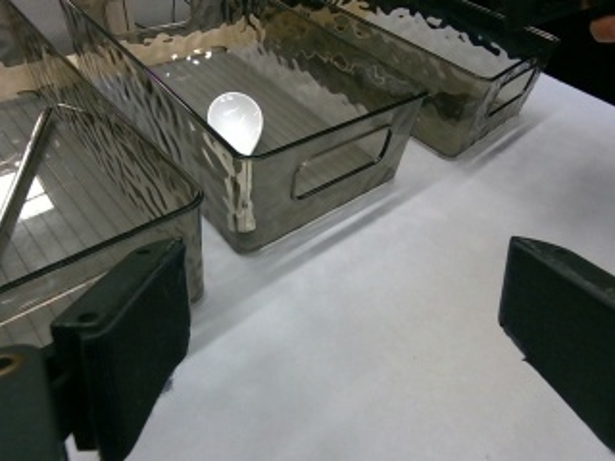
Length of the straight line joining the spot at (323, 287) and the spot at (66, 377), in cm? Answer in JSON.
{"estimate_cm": 19.7}

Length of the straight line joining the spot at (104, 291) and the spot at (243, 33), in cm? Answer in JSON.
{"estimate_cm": 40.2}

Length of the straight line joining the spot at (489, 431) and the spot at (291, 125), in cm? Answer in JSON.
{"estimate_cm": 26.9}

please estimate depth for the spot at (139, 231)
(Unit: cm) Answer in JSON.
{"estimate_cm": 16.6}

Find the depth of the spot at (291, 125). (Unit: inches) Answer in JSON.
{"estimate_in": 14.3}

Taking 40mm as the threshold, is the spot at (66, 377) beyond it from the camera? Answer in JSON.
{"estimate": true}

